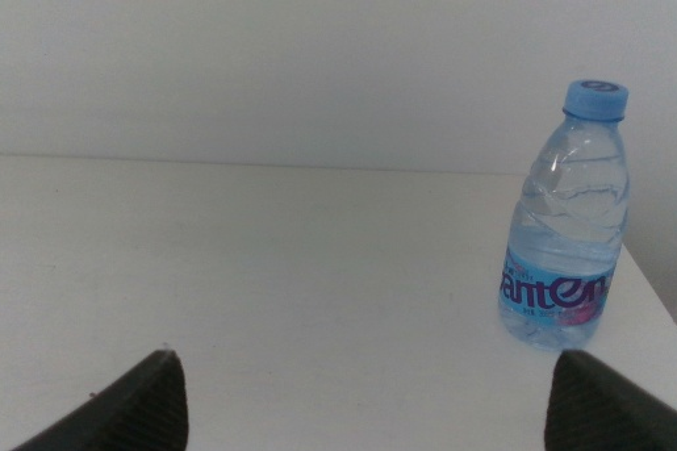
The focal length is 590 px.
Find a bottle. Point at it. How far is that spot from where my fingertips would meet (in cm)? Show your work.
Where the fingertips would meet: at (364, 399), depth ≈ 11.9 cm
Bottle: at (568, 218), depth ≈ 34.7 cm
Ahead = object depth - fingertip depth = 34.7 - 11.9 = 22.8 cm
Right of the fingertips ≈ 13.3 cm
Down from the fingertips ≈ -4.4 cm
Distance = sqrt(ahead^2 + right^2 + down^2) = sqrt(22.8^2 + 13.3^2 + (-4.4)^2) = 26.8 cm
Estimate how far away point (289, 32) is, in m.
0.577
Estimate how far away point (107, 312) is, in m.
0.407
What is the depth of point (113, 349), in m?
0.374
